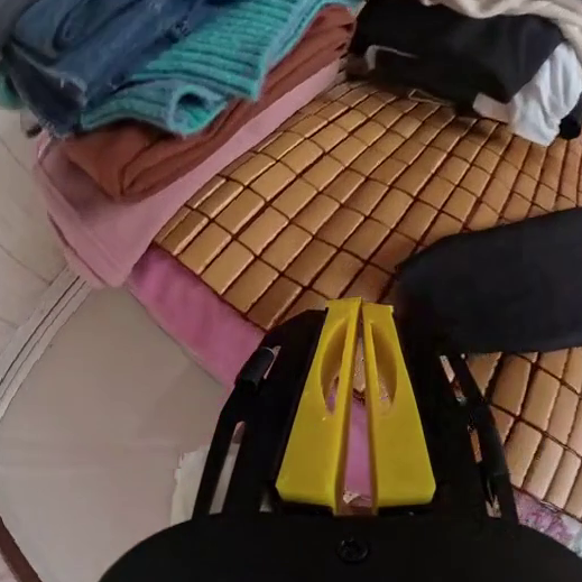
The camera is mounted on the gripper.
**Question:** How far into the scene is point (552,470), counting from the camera?
A. 13.7 cm B. 28.9 cm
**Answer:** A. 13.7 cm

**Question:** What's the camera depth reading for point (514,353)?
A. 10.3 cm B. 17.5 cm
**Answer:** B. 17.5 cm

**Question:** closer one? point (183,167) / point (130,179)
A. point (130,179) B. point (183,167)
**Answer:** A. point (130,179)

**Question:** Depth reading at point (487,561)?
A. 9.3 cm B. 15.2 cm C. 3.5 cm D. 5.7 cm
**Answer:** C. 3.5 cm

**Question:** Can you tell how far point (499,218) is from the camera?
A. 23.4 cm B. 50.2 cm C. 10.9 cm D. 5.1 cm
**Answer:** A. 23.4 cm

**Question:** i need the depth for point (545,101)
A. 9.8 cm B. 42.4 cm C. 20.4 cm D. 88.1 cm
**Answer:** C. 20.4 cm

**Question:** how far is point (514,353) from point (183,167) in real life
A. 12.4 cm B. 26.1 cm C. 115.4 cm D. 54.9 cm
**Answer:** B. 26.1 cm

